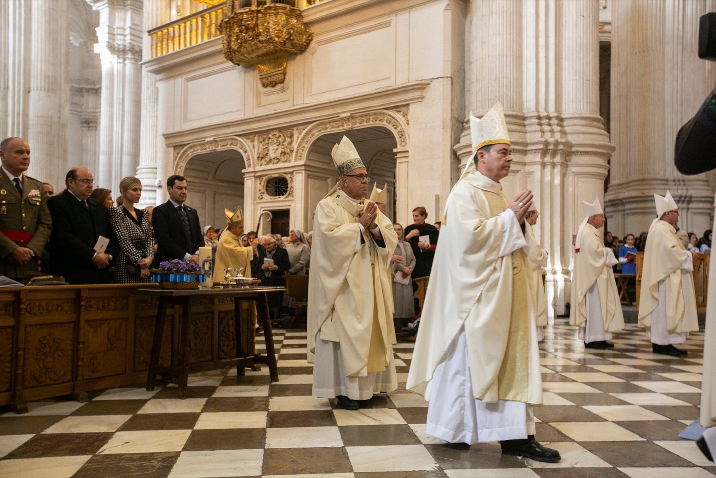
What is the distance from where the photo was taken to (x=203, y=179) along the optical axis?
1631 centimetres

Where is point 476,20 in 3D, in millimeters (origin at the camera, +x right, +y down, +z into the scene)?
(2054, -3782, 10727)

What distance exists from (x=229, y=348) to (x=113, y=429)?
2.14 metres

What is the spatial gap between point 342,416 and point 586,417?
1.56 metres

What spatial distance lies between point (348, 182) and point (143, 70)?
47.1ft

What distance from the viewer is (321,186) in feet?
45.0

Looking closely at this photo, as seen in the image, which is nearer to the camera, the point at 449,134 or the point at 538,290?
the point at 538,290

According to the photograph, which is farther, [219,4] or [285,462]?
[219,4]

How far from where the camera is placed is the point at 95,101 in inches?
1181

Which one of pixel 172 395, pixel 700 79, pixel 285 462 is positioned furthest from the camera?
pixel 700 79

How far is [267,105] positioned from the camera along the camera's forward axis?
13695mm

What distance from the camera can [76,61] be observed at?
2992 centimetres

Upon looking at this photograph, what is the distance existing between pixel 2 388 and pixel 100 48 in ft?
70.0

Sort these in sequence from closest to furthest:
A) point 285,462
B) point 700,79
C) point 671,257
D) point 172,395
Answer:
point 285,462
point 172,395
point 671,257
point 700,79

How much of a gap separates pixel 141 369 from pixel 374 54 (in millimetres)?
8636

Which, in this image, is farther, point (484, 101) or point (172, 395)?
point (484, 101)

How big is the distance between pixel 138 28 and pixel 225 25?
35.4 feet

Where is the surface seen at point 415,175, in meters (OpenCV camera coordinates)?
(1.05, -1.15, 11.19)

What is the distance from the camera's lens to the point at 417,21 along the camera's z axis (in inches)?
445

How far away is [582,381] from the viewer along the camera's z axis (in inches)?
203

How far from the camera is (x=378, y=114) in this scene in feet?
38.8

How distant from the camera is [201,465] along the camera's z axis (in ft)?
9.53

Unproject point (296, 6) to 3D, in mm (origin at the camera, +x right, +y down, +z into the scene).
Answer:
(-1300, -4953, 13156)
